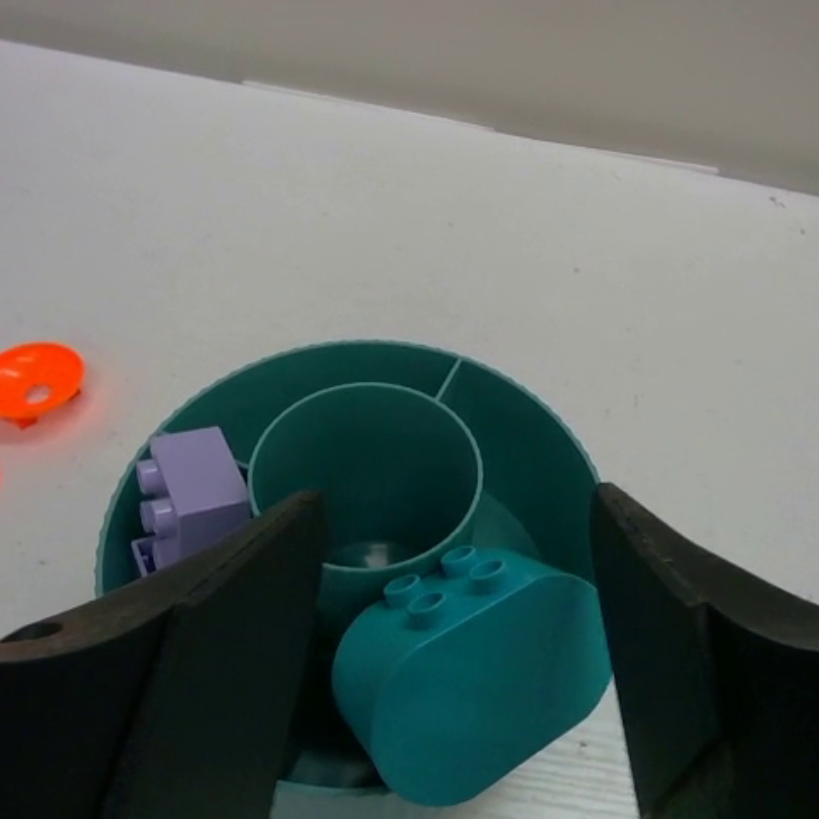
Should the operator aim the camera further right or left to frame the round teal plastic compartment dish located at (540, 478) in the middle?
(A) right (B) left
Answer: (A) right
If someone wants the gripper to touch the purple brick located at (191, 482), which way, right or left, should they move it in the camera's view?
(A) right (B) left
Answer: (B) left
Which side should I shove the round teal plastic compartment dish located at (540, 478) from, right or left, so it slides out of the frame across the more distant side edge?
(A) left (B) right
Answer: (B) right
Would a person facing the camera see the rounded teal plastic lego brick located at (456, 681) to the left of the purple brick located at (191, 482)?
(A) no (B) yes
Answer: (B) yes
